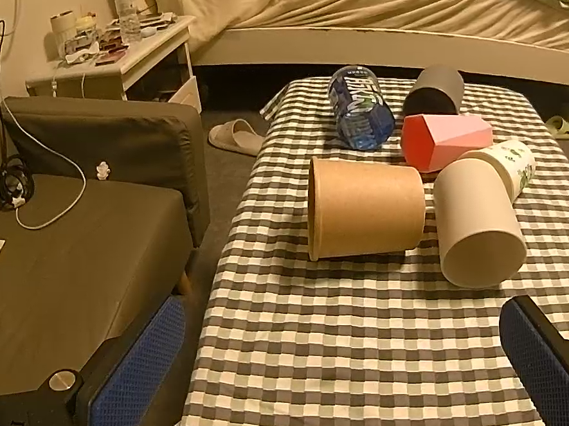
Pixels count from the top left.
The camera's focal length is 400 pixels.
Query: From the camera's view, which side of the brown paper cup at pixel (364,206) should I push, left or right, to slide it toward the plain white cup at pixel (482,247)?
A: left
B: right
Result: A
Query: Which direction, left or right in the image, do you nudge the brown paper cup at pixel (364,206) to move it farther from the plain white cup at pixel (482,247)?
A: right
B: left
Result: B
